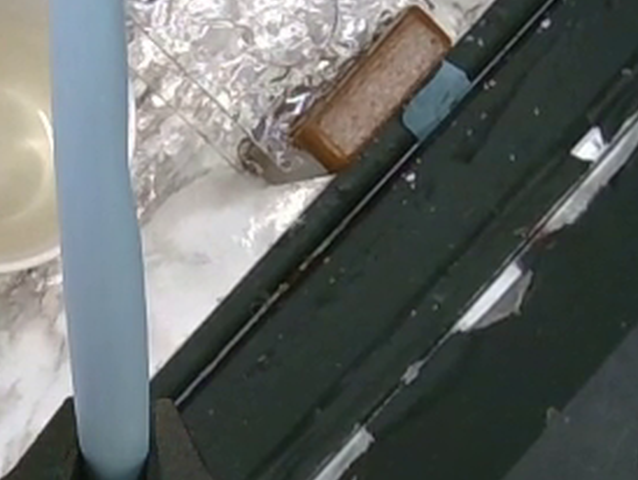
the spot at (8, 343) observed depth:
33.7 cm.
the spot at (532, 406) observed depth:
40.7 cm.
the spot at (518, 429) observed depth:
40.5 cm.
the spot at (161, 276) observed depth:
35.8 cm.
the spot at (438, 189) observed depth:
39.7 cm.
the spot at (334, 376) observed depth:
38.0 cm.
